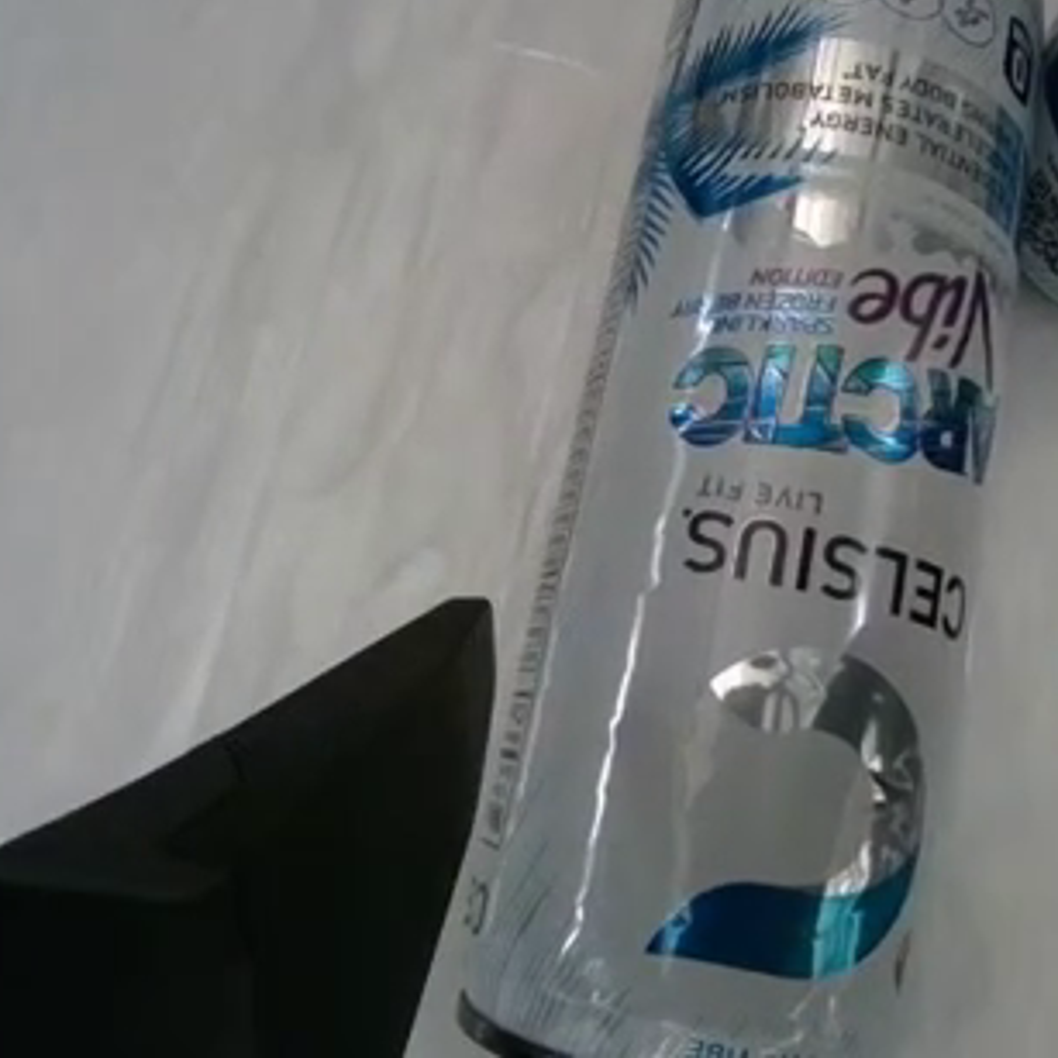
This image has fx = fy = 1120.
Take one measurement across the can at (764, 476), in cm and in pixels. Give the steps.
Actual size ≈ 5.0 cm
Edge pixels: (574, 439), (976, 518)
Size in pixels = √((976 - 574)² + (518 - 439)²) = 410 px
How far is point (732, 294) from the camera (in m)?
0.132
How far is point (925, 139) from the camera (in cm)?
13.8
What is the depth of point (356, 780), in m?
0.073
